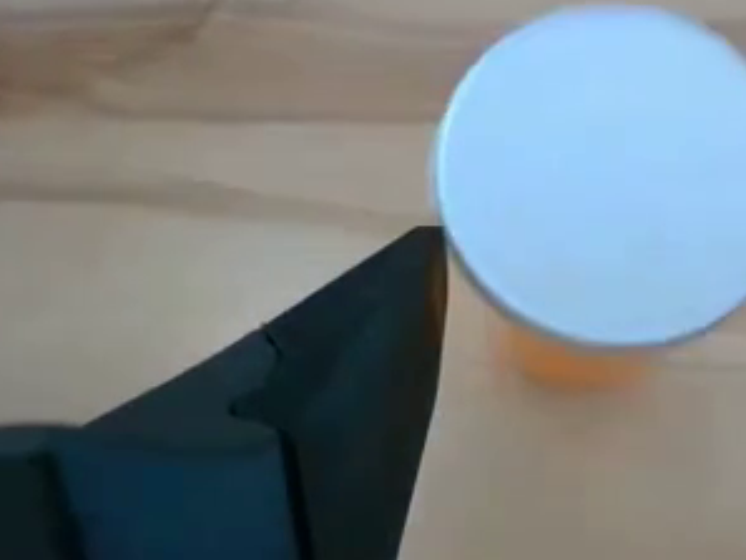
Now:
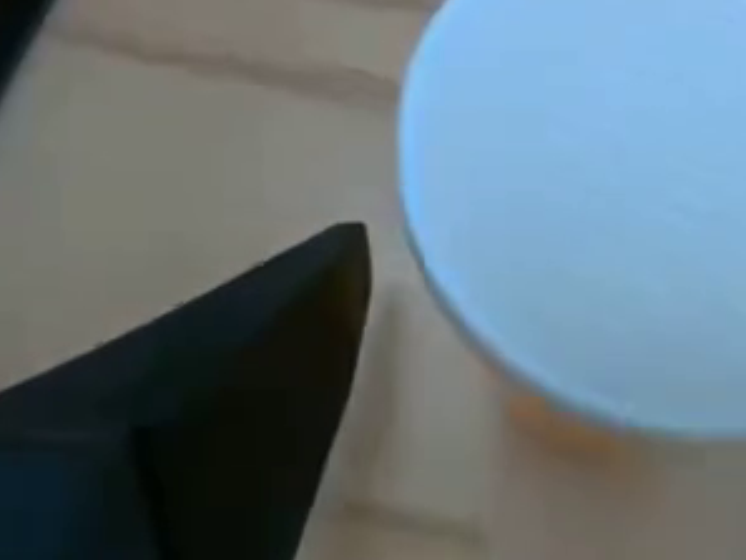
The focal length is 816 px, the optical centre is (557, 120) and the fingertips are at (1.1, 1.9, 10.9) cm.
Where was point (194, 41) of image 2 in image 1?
[54, 178]
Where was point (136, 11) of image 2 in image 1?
out of view
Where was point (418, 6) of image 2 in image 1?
[250, 118]
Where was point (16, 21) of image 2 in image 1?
out of view
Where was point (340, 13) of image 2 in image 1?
[181, 135]
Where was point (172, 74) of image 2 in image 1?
[38, 210]
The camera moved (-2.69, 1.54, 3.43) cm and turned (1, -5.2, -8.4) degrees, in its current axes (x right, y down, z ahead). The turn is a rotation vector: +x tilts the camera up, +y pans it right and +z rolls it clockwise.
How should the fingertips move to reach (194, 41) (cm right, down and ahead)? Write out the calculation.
Same point in image 1: (54, 178)
Lens distortion: small
Without the rotation = (54, 178) rotated by (-1, 5.2, 8.4) degrees = (147, 124)
Parallax in y = 124 - 41 = 83 px
Pixels from centre = 124 - 120 = 4 px
Depth = (focal length · move down - pixels from centre · move ahead) / parallax = (816 · 1.54 - 4 · 3.43) / 83 = (1256.64 - 13.72) / 83 = 1242.92 / 83 = 15.0 cm
Right of the camera = (x - centre x) · depth / focal length = (194 - 557) · 15.0 / 816 = -6.7 cm
Down from the camera = (y - centre y) · depth / focal length = (41 - 120) · 15.0 / 816 = -1.5 cm
From the fingertips = (right, down, depth) - fingertips = (-6.7, -1.5, 15.0) - (1.1, 1.9, 10.9) = (-7.8, -3.4, 4.1) cm
Between the fingers? no
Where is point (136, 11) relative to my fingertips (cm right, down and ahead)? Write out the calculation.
Same point in image 1: out of view, so can't triangulate
Depth ≈ 15.3 cm
Right of the camera = (x - centre x) · depth / focal length = (136 - 557) · 15.3 / 816 = -7.9 cm
Down from the camera = (y - centre y) · depth / focal length = (11 - 120) · 15.3 / 816 = -2.0 cm
From the fingertips = (right, down, depth) - fingertips = (-7.9, -2.0, 15.3) - (1.1, 1.9, 10.9) = (-9.0, -3.9, 4.4) cm
Between the fingers? no
